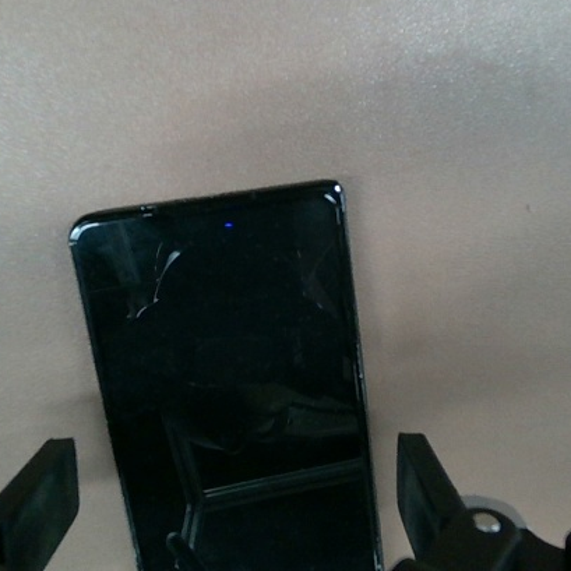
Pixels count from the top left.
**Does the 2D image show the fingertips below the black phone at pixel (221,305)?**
Yes

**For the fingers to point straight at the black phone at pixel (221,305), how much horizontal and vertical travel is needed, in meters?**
Left by 0.003 m, up by 0.048 m

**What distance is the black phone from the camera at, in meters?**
0.141 m

